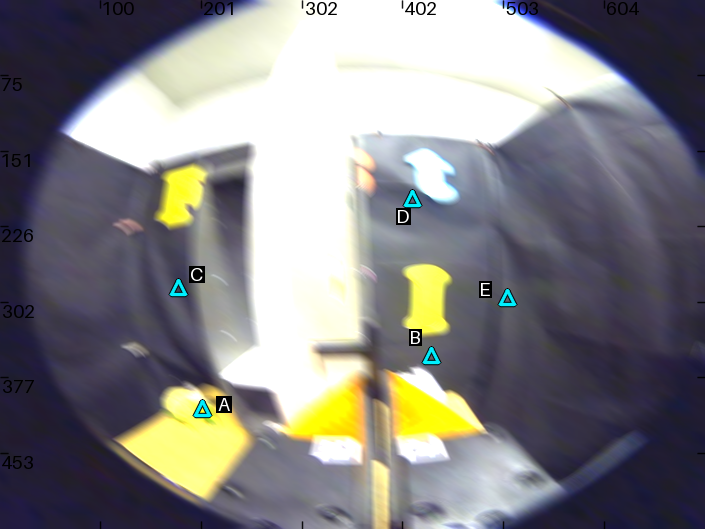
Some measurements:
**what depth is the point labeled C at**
89.1 cm

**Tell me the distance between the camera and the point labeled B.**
95.0 cm

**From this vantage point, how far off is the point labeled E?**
90.1 cm

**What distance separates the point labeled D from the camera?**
96.2 cm

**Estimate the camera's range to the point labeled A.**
53.6 cm

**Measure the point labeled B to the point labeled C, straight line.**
120.2 cm

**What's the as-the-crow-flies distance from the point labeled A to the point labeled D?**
121.8 cm

